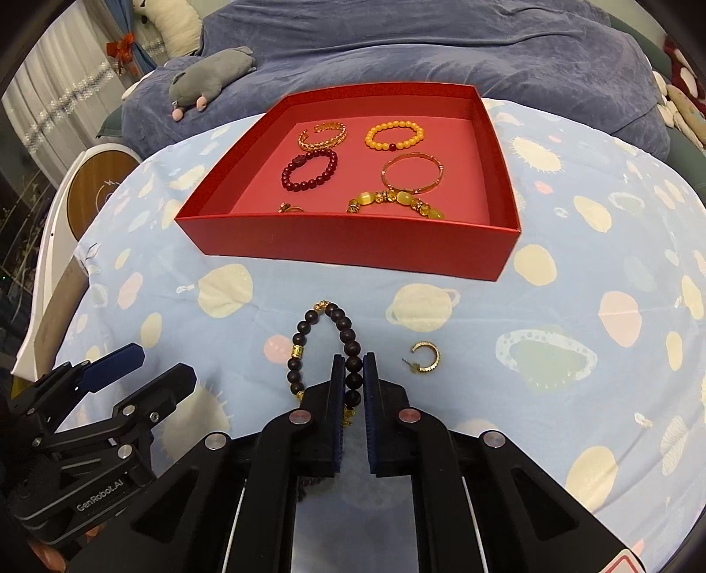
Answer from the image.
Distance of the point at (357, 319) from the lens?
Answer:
~6.4 in
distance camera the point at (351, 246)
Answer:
~6.4 in
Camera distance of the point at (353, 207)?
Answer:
~7.9 in
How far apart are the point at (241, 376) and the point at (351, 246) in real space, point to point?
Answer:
~4.2 in
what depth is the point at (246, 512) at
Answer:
~1.7 in
